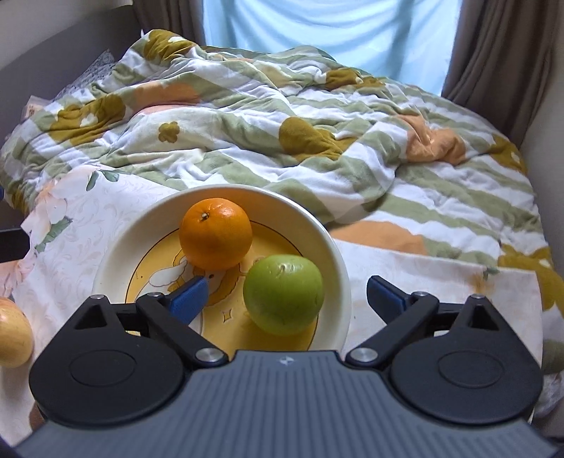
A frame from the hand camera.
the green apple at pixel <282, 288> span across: 51 millimetres
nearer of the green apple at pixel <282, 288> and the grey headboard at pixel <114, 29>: The green apple
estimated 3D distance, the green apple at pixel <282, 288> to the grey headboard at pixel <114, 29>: 1599 millimetres
